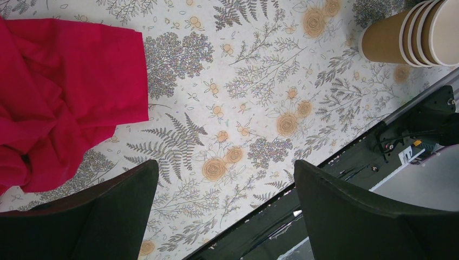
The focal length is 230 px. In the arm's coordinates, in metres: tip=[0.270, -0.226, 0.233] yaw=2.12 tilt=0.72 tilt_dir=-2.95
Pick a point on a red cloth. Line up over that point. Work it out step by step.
Red cloth: at (60, 92)
Spot straight below the gripper: (187, 115)
Offset right in the image ≈ -0.157 m
Offset up in the image ≈ 0.037 m
Image right, in the arm's axes = (cos(yaw), sin(yaw)) = (cos(2.12), sin(2.12)) = (-0.522, 0.853)
Image up, in the arm's axes = (-sin(yaw), cos(yaw)) = (-0.853, -0.522)
Move = offset right × image right + offset up × image up = -0.157 × (-0.522, 0.853) + 0.037 × (-0.853, -0.522) = (0.050, -0.153) m
New position = tip + move = (0.270, -0.226) + (0.050, -0.153) = (0.320, -0.379) m
Distance to move = √(0.050² + (-0.153)²) = 0.161 m
Lined up before moving (within 0.02 m)? 0.161 ≥ 0.02, so no
